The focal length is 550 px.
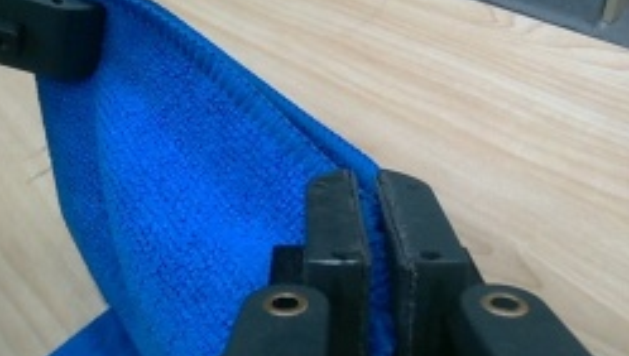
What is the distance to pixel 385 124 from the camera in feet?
1.032

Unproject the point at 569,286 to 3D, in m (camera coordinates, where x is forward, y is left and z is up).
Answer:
(0.229, -0.107, -0.046)

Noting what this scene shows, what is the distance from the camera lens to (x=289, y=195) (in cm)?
10.8

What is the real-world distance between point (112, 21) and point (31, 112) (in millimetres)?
252

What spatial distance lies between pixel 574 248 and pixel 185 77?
0.191 meters

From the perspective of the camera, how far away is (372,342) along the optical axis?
80mm

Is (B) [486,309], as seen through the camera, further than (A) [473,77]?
No

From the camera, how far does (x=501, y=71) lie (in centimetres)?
33.6

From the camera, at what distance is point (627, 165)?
0.893 feet

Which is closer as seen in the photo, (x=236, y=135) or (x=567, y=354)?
(x=567, y=354)

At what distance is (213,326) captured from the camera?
116 millimetres

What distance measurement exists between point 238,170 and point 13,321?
7.57 inches

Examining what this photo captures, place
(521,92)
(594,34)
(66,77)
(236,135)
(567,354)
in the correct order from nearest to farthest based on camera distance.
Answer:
(567,354), (236,135), (66,77), (521,92), (594,34)

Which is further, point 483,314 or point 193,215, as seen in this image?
point 193,215

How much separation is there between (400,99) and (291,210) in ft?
0.768

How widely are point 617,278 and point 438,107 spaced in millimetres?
136

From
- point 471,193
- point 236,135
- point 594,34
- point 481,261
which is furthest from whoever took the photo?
point 594,34

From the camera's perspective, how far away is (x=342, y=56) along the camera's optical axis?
0.367 meters

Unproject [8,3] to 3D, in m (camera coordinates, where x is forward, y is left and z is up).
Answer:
(0.139, 0.078, 0.044)

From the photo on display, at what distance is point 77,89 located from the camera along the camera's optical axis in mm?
156

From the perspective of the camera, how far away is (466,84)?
0.332 meters

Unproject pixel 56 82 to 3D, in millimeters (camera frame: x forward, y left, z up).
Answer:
(158, 74, 28)

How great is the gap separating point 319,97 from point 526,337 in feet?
0.936
